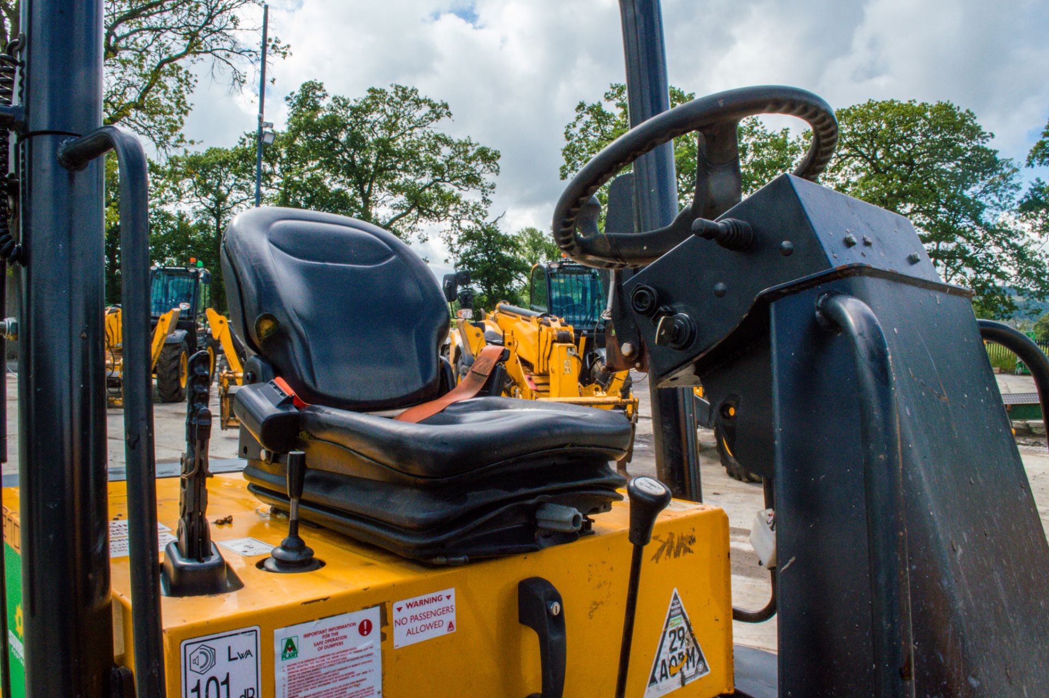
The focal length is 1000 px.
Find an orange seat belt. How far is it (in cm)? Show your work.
Position in the image: (445, 399)
Opposite edges: (298, 408), (491, 374)
Size in the image = sqrt((491 - 298)**2 + (408 - 374)**2) = 196 px
Real size ~ 29.3 cm
Depth = focal length * real size / size in the image = 1000 * 29.3 / 196 = 149.5 cm
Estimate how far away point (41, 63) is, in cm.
89.4
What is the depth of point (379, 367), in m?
1.44
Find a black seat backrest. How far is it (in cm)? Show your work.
Position in the image: (335, 306)
Opposite edges: (225, 229), (440, 382)
Size in the image = sqrt((440 - 225)**2 + (382 - 229)**2) = 264 px
Real size ~ 37.8 cm
Depth = focal length * real size / size in the image = 1000 * 37.8 / 264 = 143.2 cm
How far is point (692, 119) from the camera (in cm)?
102.0
